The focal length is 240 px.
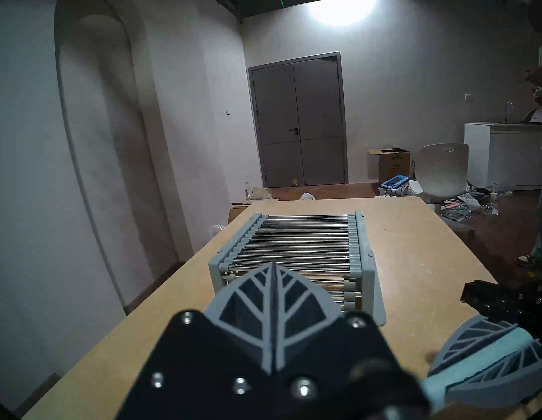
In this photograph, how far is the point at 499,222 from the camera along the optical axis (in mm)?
1981

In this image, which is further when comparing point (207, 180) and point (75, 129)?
point (207, 180)

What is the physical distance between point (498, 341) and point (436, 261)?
352 mm

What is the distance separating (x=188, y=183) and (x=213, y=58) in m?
1.990

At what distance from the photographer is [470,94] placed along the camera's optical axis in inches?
123.43

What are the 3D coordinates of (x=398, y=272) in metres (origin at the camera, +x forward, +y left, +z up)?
(0.411, -0.224, -0.112)

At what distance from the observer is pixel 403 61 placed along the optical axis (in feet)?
10.792

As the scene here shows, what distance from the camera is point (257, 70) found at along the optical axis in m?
3.914

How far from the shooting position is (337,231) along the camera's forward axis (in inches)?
16.37

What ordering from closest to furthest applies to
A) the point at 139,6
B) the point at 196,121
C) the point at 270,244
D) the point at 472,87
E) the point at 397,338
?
the point at 397,338, the point at 270,244, the point at 139,6, the point at 196,121, the point at 472,87

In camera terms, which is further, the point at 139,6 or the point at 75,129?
the point at 139,6

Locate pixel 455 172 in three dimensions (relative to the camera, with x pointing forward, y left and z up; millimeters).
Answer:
(1659, -1398, 277)

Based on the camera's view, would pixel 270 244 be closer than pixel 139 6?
Yes

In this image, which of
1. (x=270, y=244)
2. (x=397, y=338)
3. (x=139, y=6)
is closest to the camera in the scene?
(x=397, y=338)

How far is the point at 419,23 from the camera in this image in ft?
9.922

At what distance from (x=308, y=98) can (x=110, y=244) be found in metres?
3.517

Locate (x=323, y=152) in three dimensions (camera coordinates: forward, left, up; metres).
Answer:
(4.038, -0.892, 0.980)

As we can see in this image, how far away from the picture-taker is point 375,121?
12.103 feet

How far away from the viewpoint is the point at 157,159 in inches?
74.49

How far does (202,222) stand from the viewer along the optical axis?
7.344 ft

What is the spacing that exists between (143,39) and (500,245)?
10.541 feet

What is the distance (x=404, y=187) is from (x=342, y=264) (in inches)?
109.90

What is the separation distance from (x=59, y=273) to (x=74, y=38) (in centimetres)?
139.9
